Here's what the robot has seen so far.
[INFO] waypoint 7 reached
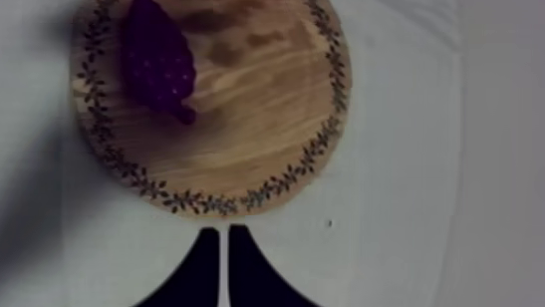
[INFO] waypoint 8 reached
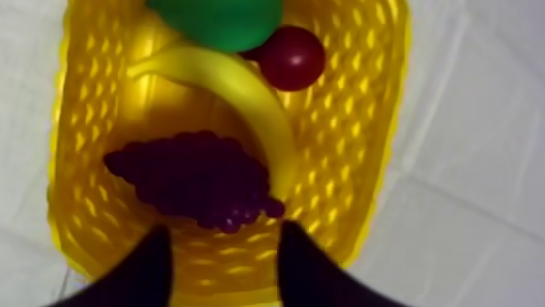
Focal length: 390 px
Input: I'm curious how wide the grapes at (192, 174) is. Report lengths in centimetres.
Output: about 6.0 cm
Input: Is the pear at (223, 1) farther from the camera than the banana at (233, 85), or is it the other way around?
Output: the banana
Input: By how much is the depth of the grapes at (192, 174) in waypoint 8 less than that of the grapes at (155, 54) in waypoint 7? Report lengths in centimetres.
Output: 7.5 cm
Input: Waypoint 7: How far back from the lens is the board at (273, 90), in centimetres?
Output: about 40.5 cm
